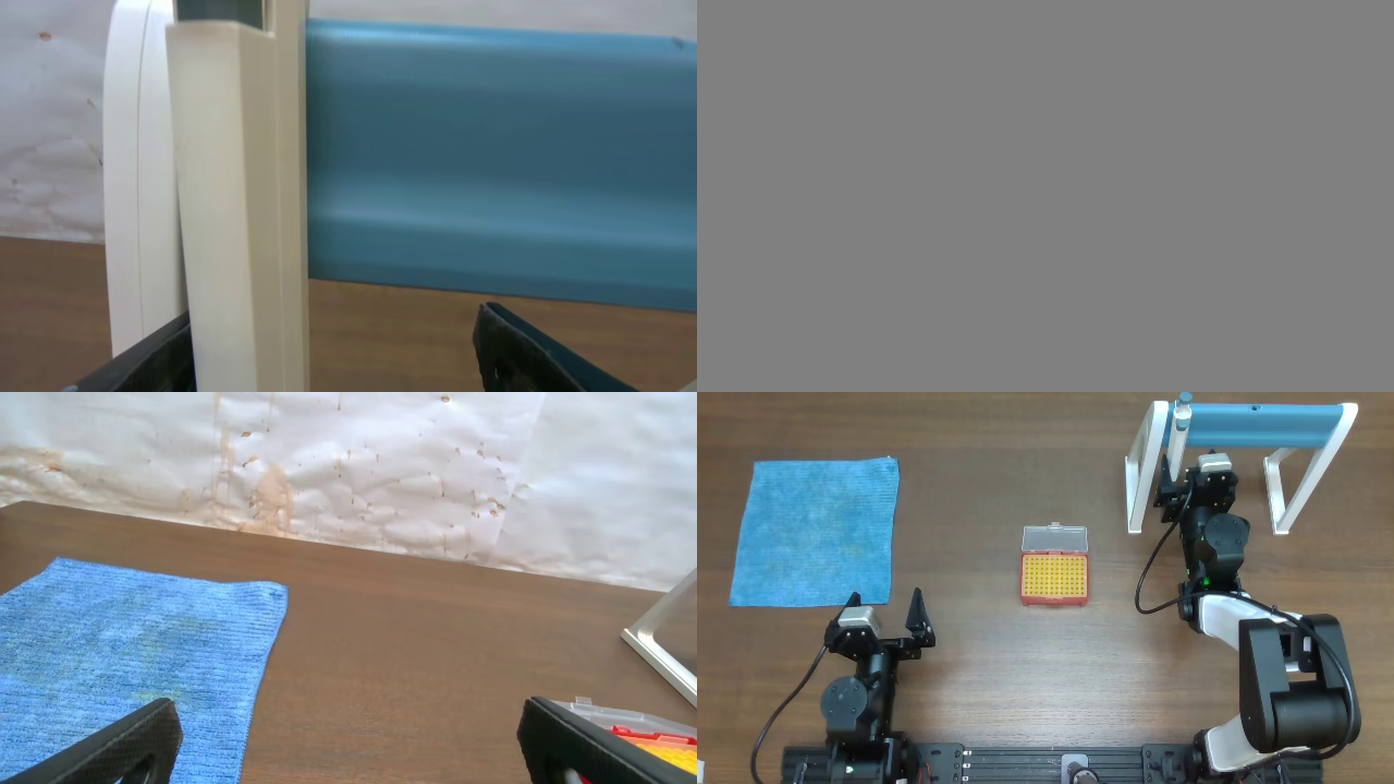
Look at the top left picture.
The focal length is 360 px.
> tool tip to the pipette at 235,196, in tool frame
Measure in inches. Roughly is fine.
1 in left, then 2 in up, then 1 in back
